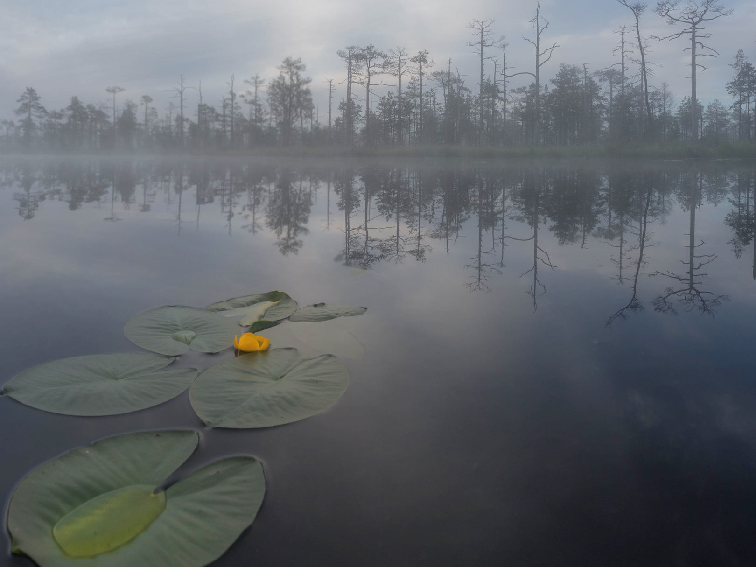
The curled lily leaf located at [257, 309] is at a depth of 85.8 cm.
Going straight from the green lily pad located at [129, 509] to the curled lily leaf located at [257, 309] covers 37.6 cm.
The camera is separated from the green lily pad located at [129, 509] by 51.9 cm.
